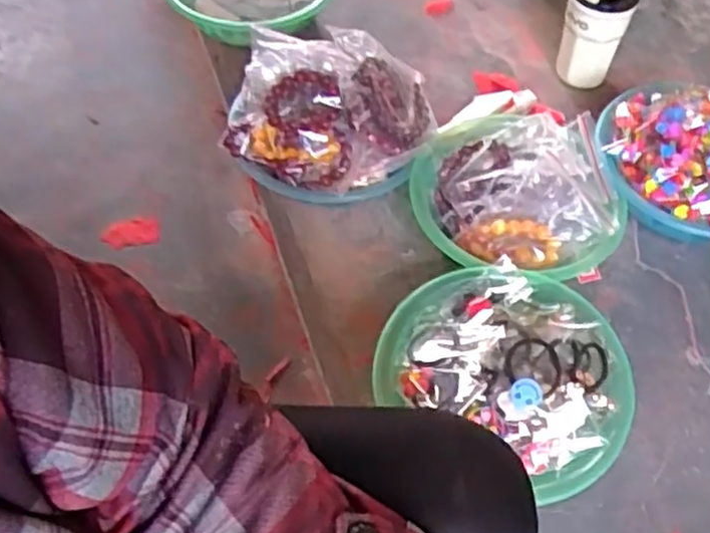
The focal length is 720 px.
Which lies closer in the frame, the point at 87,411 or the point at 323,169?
the point at 87,411

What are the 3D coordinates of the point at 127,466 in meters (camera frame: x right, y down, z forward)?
(-0.093, 0.082, 0.300)

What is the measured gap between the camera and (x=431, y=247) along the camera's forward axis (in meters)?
0.825

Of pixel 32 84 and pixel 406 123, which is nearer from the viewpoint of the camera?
pixel 406 123

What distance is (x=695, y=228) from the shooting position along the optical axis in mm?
781

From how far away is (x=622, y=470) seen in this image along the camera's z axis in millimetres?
677

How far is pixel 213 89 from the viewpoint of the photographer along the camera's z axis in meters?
1.295

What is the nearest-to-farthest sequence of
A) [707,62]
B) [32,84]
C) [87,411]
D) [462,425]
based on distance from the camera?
1. [87,411]
2. [462,425]
3. [707,62]
4. [32,84]

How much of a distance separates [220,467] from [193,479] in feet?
0.044

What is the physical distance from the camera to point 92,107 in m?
1.309

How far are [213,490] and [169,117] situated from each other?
100.9 cm

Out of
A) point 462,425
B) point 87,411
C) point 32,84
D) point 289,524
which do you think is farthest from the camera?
point 32,84

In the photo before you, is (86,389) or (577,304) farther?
(577,304)

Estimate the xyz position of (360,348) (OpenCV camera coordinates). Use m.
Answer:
(0.007, 0.086, 0.753)

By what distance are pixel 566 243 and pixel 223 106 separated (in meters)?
0.719

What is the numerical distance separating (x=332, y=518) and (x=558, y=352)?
0.376 m

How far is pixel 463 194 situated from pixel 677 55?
49.9cm

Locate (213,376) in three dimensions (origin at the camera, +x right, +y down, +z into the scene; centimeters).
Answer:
(-7.2, 5.6, 37.1)

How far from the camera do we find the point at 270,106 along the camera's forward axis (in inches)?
33.23

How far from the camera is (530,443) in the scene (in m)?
0.625

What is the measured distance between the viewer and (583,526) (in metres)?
0.652

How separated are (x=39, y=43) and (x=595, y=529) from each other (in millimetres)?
1321

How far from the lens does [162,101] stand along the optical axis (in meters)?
1.295
